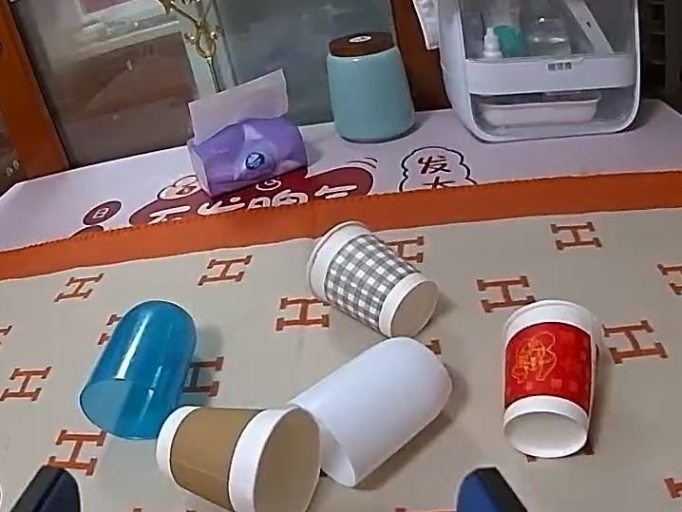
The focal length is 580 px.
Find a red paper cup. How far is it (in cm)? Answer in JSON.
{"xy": [547, 337], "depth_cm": 32.4}
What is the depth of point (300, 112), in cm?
91.0
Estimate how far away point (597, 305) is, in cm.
42.0
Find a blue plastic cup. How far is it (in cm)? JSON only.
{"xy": [130, 393], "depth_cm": 40.0}
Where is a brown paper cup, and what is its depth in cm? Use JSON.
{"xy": [252, 462], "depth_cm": 30.7}
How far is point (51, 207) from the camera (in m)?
0.846
